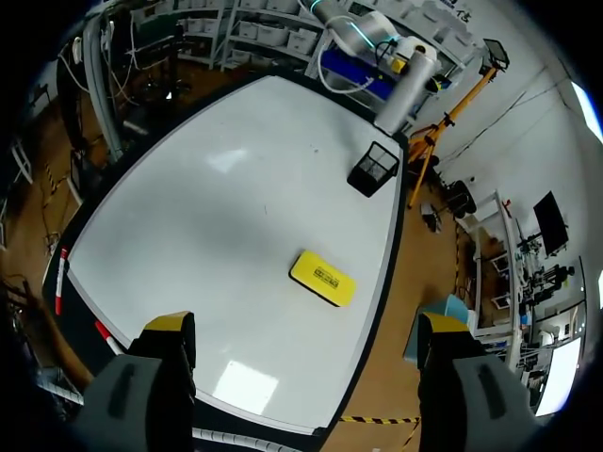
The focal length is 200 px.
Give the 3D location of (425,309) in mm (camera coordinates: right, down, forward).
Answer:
(926, 614, 1259)

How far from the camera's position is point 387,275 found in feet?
1.286

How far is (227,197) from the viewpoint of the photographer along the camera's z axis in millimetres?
342

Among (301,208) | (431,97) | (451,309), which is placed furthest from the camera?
(431,97)

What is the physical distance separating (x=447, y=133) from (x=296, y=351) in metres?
2.671

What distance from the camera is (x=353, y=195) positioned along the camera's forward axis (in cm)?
44.5

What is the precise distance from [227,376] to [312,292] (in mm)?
200

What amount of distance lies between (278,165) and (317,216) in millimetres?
140

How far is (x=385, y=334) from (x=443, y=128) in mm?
1805

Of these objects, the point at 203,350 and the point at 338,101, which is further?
the point at 338,101

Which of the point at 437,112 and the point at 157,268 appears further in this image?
the point at 437,112

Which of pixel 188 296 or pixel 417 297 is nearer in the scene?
pixel 188 296

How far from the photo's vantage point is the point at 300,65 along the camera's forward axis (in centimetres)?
156.9

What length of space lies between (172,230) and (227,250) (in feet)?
0.346

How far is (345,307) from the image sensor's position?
332 millimetres

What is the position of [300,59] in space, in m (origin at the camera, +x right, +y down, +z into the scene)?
(-0.068, -1.812, 1.528)

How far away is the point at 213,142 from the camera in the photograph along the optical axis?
0.378 metres

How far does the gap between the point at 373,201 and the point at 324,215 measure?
14.7 centimetres

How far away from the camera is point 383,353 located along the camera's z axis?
1.099m

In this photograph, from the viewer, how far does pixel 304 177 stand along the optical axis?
0.418 m

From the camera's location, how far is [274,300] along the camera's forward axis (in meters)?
0.298

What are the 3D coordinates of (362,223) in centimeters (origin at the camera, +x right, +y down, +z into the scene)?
(12.1, -1.5, 42.0)

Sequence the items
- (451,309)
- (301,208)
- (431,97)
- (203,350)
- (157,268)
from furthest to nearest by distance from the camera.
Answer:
(431,97), (451,309), (301,208), (157,268), (203,350)
